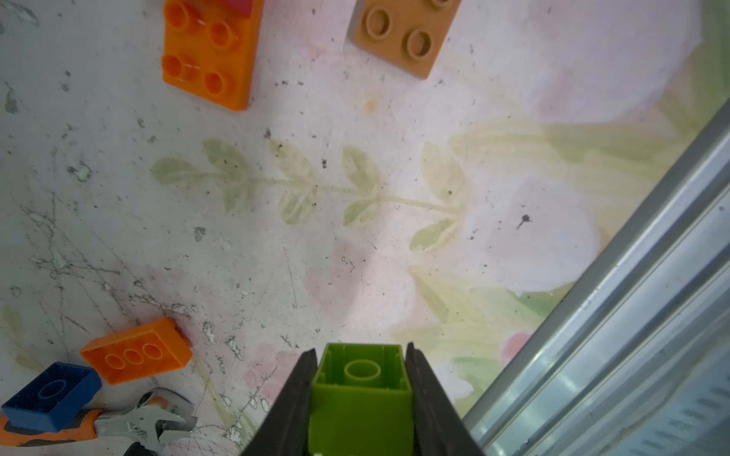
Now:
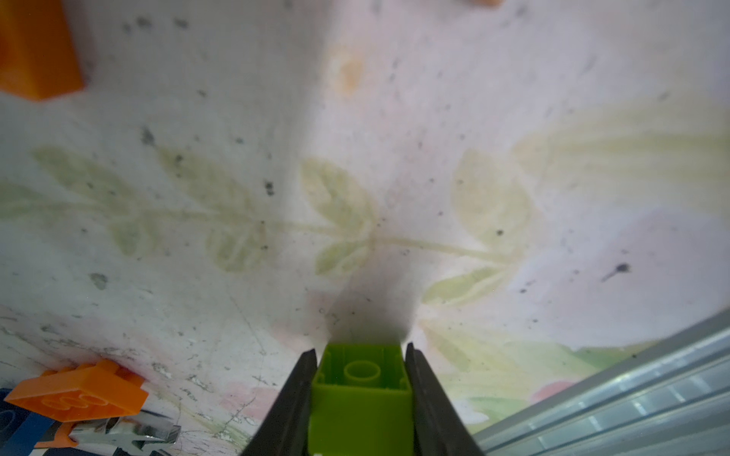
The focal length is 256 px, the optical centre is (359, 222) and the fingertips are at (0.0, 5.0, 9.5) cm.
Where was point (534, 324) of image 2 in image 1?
[485, 268]
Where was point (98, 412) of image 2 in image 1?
[149, 369]
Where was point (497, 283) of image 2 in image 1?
[455, 231]
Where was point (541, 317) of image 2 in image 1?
[488, 262]
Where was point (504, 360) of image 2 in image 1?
[473, 309]
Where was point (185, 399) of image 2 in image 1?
[215, 373]
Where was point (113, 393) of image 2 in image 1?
[172, 342]
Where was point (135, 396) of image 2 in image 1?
[184, 352]
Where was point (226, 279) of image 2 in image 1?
[284, 230]
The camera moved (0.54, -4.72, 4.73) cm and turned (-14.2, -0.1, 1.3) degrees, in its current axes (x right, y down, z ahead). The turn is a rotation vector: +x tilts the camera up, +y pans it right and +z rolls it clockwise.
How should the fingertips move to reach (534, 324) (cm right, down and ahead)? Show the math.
Match in image 1: (485, 268)
Lens distortion: small
With the camera's turn undone = (485, 268) rotated by (14.2, 0.1, -1.3) degrees = (484, 201)
Disparity in y = 201 − 324 = -123 px
Pixels from centre = 201 − 222 = -21 px
Depth = (focal length × move down − pixels from centre × move ahead) ÷ disparity = (256 × (-4.72) − (-21) × 4.73) ÷ (-123) = (-1208.32 − (-99.33)) ÷ (-123) = -1108.99 ÷ (-123) = 9.0 cm
Right of the camera ≈ 6.2 cm
Down from the camera ≈ 3.4 cm
From the fingertips = (right, down, depth) − fingertips = (6.2, 3.4, 9.0) − (0.0, 5.0, 9.5) = (6.2, -1.6, -0.5) cm
Would the fingertips close on that exact spot? no
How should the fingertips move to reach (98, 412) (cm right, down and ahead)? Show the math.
Match in image 1: (149, 369)
Lens distortion: small
With the camera's turn undone = (149, 369) rotated by (14.2, 0.1, -1.3) degrees = (173, 298)
Disparity in y = 298 − 412 = -114 px
Pixels from centre = 298 − 222 = 76 px
Depth = (focal length × move down − pixels from centre × move ahead) ÷ disparity = (256 × (-4.72) − 76 × 4.73) ÷ (-114) = (-1208.32 − 359.48) ÷ (-114) = -1567.8 ÷ (-114) = 13.8 cm
Right of the camera ≈ -14.1 cm
Down from the camera ≈ 9.7 cm
From the fingertips = (right, down, depth) − fingertips = (-14.1, 9.7, 13.8) − (0.0, 5.0, 9.5) = (-14.1, 4.7, 4.3) cm
Would the fingertips close on that exact spot? no
